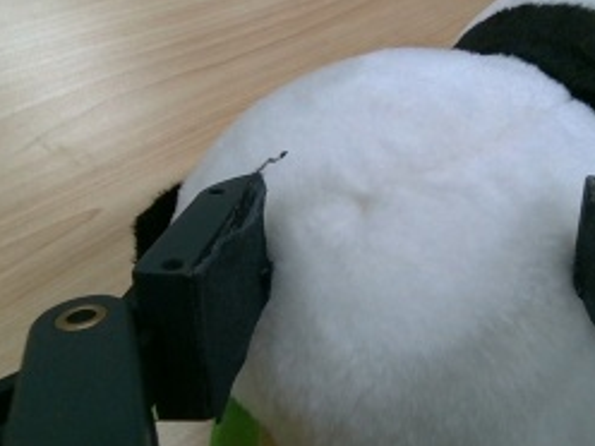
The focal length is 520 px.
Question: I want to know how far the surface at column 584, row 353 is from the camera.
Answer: About 9.0 cm

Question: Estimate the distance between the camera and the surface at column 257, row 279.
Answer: About 9.8 cm

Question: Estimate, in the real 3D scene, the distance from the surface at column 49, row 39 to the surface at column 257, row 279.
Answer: About 24.0 cm

